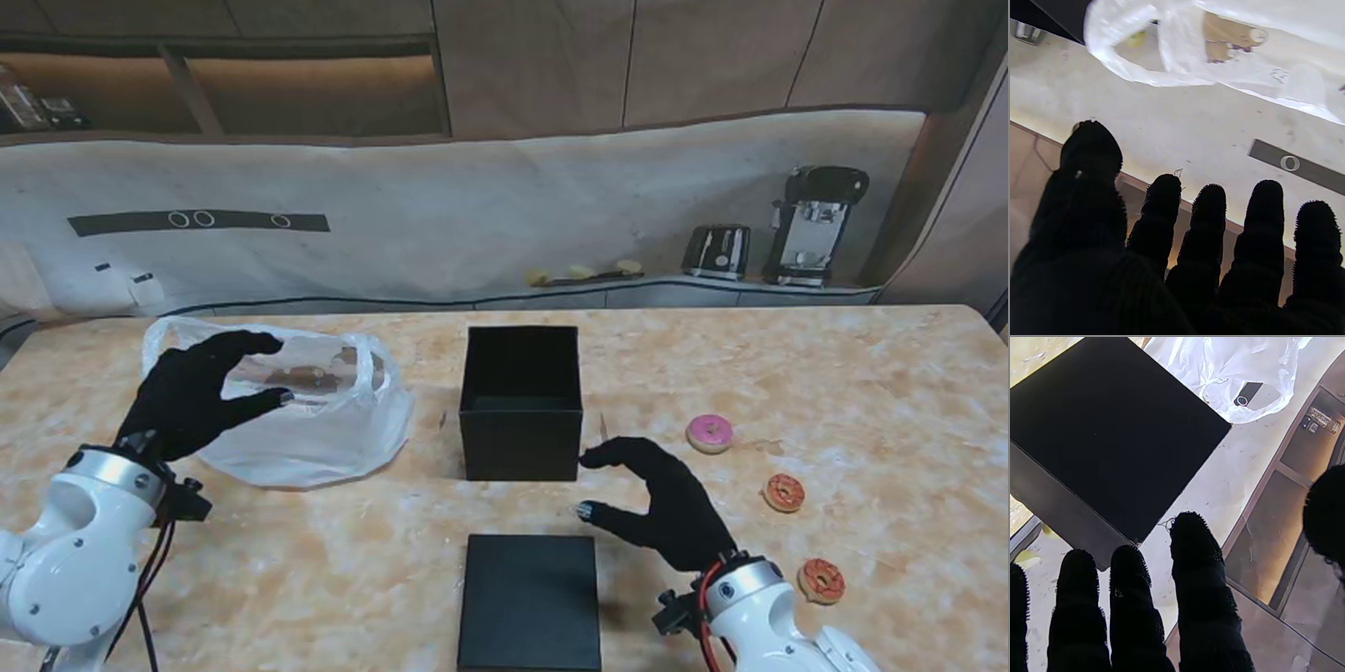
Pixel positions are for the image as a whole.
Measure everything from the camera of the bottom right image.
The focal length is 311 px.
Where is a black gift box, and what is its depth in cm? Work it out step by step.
Location: (1103, 433)
Edge pixels: (1024, 378), (1173, 504)
Span in pixels = √((1173 − 1024)² + (504 − 378)²) = 195 px
Actual span ≈ 14.3 cm
Depth = focal length × actual span ÷ span in pixels = 311 × 14.3 ÷ 195 = 22.8 cm
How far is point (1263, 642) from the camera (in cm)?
55.0
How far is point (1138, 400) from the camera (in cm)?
25.0
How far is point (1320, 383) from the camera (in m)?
0.91
